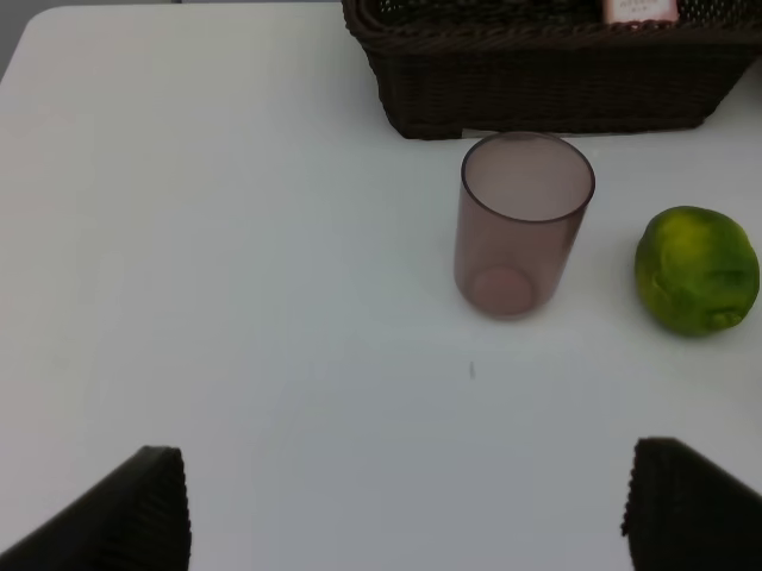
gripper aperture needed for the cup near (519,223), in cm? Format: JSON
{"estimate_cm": 6.4}
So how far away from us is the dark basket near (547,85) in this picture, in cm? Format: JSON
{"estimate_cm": 48.5}
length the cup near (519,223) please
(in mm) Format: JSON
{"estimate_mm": 108}
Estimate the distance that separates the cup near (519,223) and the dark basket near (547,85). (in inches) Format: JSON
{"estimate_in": 6.7}
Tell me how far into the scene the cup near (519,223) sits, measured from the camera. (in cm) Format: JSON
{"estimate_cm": 35.5}
